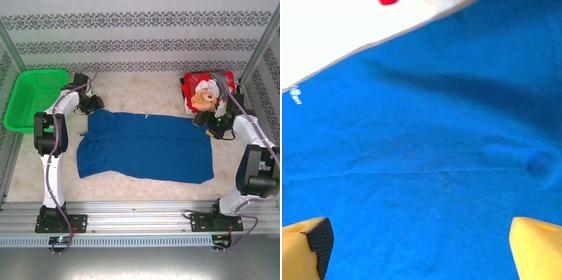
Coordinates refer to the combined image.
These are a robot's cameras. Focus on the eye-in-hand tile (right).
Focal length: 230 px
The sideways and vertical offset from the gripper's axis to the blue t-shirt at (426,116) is 0.2in to the right and 0.2in up.
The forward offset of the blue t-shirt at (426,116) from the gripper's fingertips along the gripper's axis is 4.8in.
